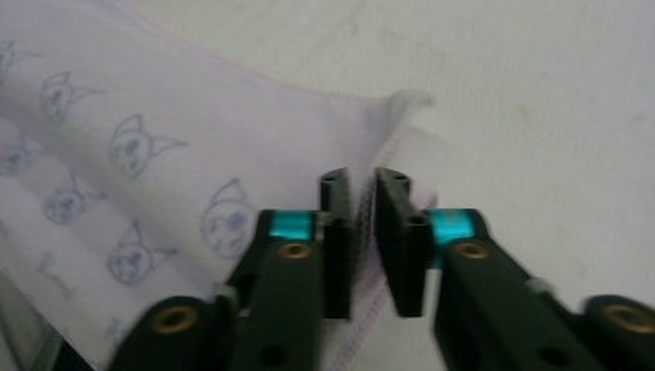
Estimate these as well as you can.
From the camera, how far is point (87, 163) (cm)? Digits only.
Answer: 16.6
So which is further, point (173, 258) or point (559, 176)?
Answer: point (559, 176)
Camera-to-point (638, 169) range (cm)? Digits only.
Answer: 15.5
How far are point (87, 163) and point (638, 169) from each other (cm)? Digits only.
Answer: 26.4
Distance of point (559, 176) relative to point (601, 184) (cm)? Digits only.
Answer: 1.8
